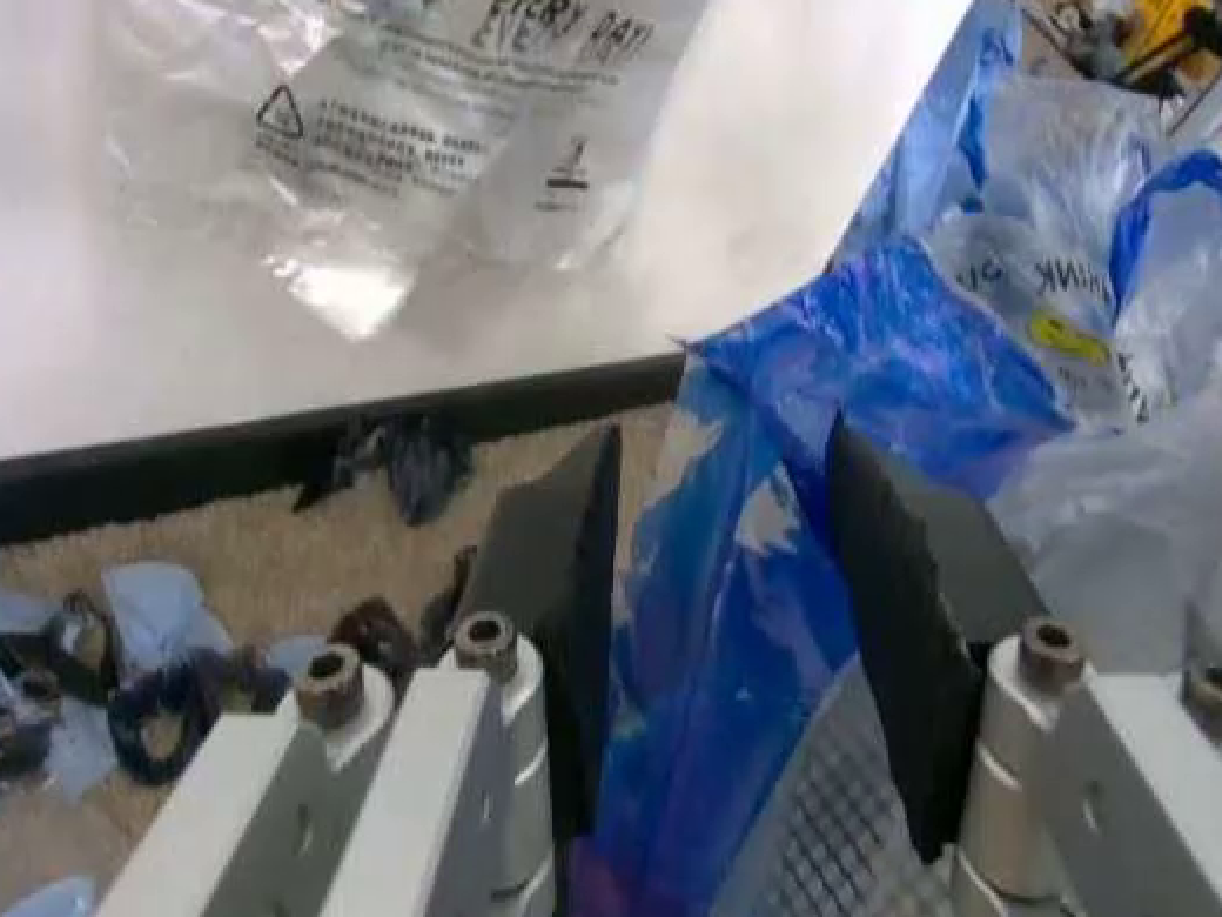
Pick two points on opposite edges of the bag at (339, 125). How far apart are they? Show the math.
Real size ≈ 29.5 cm
Opposite edges: (109, 125), (652, 125)
Size in the image = 652 - 109 = 543 px
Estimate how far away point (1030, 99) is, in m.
1.080
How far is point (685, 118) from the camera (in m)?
0.565
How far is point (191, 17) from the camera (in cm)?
28.9
